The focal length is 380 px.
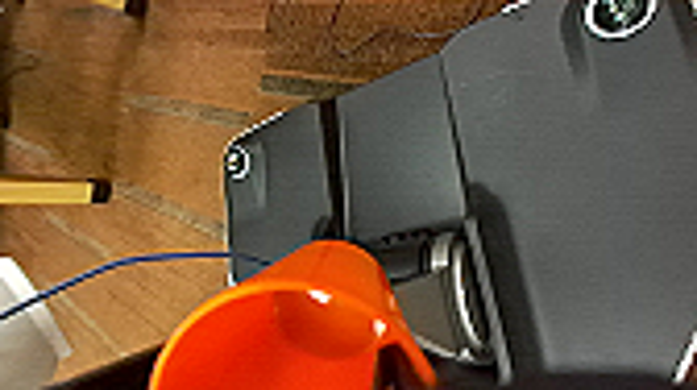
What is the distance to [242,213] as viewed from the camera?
0.64 metres

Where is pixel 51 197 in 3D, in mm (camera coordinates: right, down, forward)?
(-927, 7, 1172)

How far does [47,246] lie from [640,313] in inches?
80.55

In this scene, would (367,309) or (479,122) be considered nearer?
(367,309)

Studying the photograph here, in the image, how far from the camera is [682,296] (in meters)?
0.34

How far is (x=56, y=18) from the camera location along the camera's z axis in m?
1.55

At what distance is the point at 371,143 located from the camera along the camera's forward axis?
1.821 feet

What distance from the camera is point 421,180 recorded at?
0.50 meters

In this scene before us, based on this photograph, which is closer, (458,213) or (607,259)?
(607,259)

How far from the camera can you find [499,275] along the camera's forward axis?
0.40 m

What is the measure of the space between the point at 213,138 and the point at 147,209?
394 millimetres

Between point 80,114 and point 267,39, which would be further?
point 80,114

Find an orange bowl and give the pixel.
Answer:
(292,321)

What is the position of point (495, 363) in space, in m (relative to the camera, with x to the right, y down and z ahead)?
(0.155, 0.177, 0.393)

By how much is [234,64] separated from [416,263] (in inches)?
33.11

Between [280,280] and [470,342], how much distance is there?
32.3cm

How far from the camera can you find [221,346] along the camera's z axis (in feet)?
0.46

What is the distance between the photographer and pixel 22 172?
1.75m
